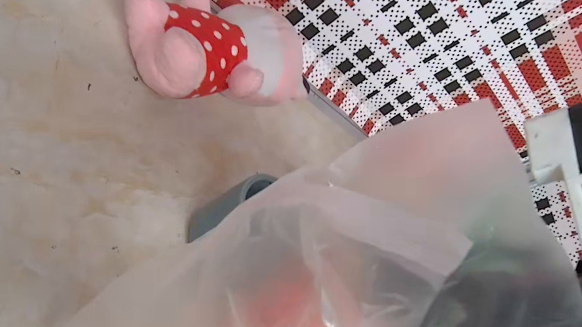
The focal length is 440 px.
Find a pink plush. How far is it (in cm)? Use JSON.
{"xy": [198, 51], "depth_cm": 34.8}
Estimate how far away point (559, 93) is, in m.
0.692
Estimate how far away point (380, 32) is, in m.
0.603
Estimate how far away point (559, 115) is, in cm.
21.0
